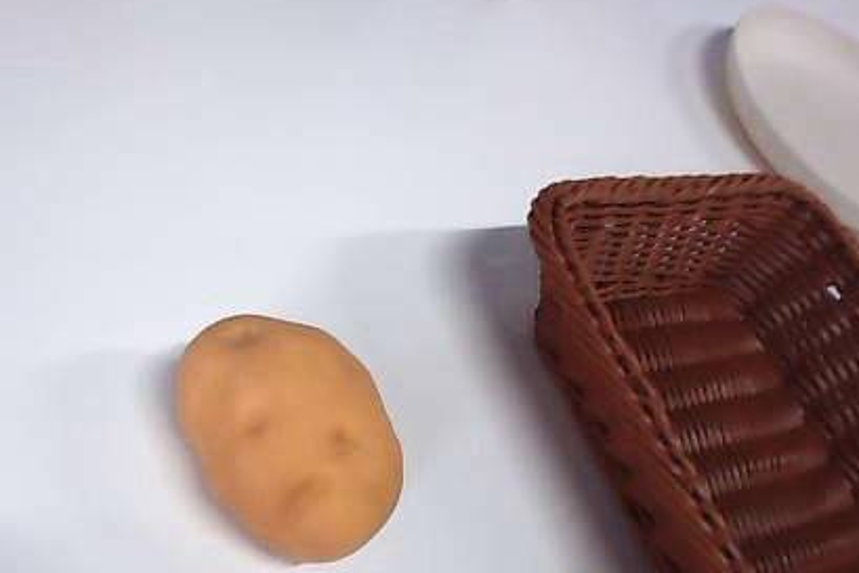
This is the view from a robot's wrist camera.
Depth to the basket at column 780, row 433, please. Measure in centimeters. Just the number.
44.6
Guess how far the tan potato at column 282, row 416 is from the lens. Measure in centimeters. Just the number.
30.7
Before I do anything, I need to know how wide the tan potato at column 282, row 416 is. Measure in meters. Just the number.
0.065
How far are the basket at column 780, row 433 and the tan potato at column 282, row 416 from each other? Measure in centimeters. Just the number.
26.6
